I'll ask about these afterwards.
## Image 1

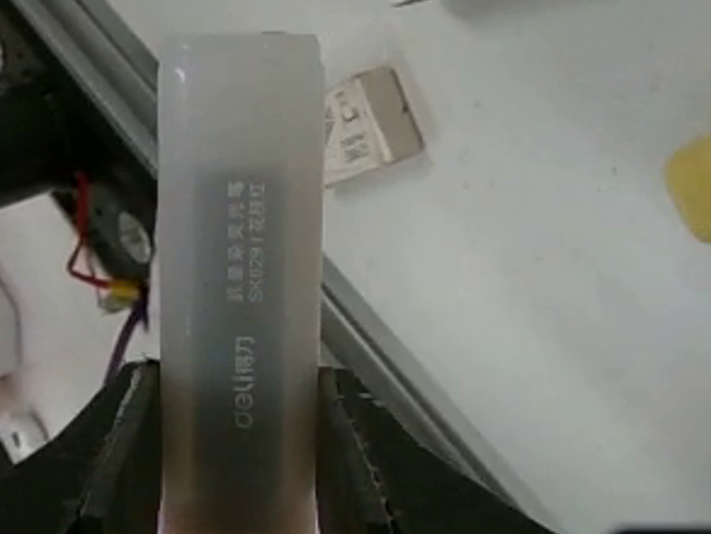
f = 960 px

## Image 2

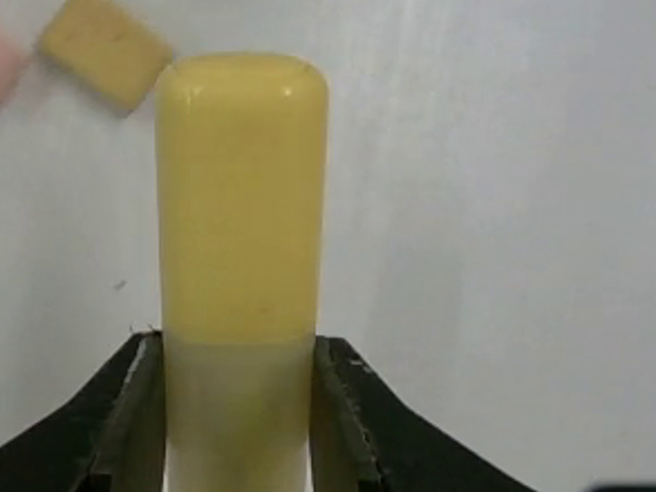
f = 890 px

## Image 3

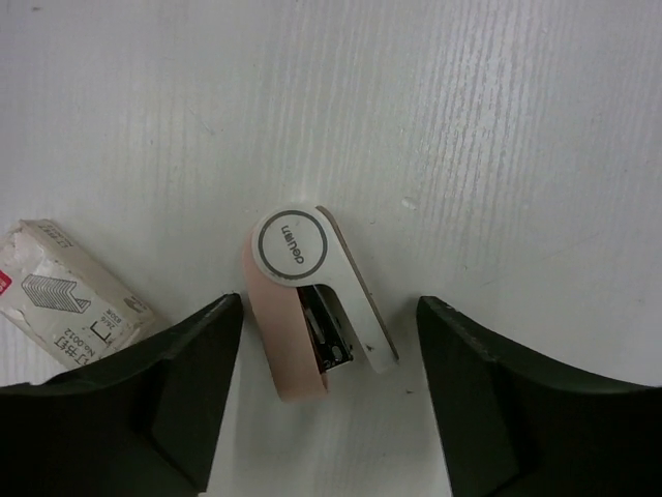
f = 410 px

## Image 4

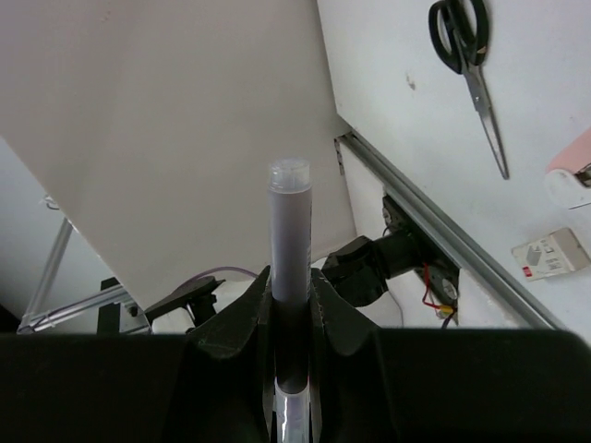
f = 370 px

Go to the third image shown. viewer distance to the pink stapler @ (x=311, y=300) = 13.2cm
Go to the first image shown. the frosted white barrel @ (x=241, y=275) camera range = 13.1cm
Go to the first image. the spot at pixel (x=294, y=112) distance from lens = 13.0cm
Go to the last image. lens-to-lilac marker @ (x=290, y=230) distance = 9.8cm
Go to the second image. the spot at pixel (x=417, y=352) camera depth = 26.6cm
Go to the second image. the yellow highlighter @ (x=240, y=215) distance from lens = 12.0cm
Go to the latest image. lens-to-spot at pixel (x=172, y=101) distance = 61.5cm
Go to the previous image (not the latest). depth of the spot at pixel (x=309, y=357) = 12.9cm
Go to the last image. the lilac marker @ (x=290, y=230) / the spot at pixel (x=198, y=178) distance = 64.2cm
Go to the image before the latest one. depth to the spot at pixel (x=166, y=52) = 14.1cm
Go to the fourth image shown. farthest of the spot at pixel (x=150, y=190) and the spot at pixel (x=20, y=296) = The spot at pixel (x=20, y=296)
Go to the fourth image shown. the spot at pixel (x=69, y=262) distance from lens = 196.1cm
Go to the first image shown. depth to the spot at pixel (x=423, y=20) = 28.8cm
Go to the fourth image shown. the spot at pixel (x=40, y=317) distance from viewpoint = 100.0cm
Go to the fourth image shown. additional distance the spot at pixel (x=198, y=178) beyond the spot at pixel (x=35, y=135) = 12.8cm
